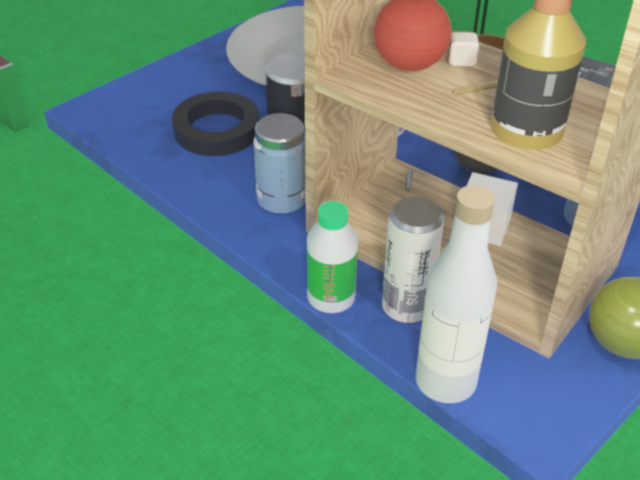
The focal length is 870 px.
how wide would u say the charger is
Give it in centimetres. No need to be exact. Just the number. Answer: 3
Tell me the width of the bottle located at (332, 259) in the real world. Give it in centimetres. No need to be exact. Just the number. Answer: 5
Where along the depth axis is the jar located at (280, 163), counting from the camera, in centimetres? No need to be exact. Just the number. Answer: 98
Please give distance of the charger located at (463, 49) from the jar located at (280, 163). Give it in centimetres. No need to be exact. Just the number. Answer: 24
